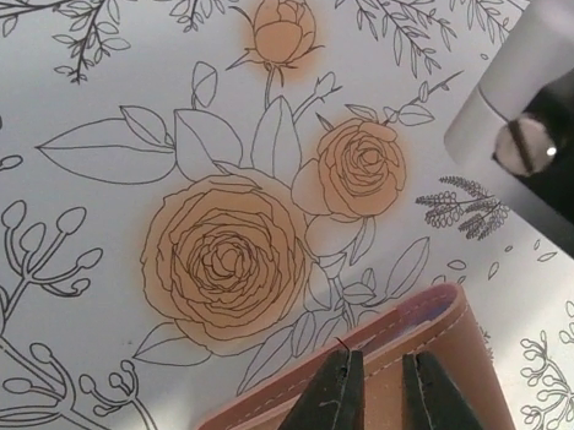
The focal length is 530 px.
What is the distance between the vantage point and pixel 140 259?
0.391 feet

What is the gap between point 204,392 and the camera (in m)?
0.12

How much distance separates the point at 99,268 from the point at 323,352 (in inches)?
2.11

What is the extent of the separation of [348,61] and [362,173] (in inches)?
1.16

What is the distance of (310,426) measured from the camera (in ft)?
0.22

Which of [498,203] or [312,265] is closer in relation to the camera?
[312,265]

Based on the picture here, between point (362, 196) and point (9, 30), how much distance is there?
84mm

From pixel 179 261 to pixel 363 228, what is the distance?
0.153 ft

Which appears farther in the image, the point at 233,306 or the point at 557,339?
the point at 557,339

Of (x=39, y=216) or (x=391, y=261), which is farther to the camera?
(x=391, y=261)

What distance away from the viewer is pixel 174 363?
0.12 meters

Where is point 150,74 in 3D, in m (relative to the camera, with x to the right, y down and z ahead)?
(-0.029, -0.031, 0.119)

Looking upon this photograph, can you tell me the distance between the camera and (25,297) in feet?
0.37

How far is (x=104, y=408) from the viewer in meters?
0.12

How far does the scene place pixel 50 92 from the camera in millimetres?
113

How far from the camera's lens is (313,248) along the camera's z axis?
133 mm

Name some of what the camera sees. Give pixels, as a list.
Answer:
- card holder (412, 344)

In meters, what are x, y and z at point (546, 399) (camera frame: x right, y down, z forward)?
(0.084, 0.060, 0.163)
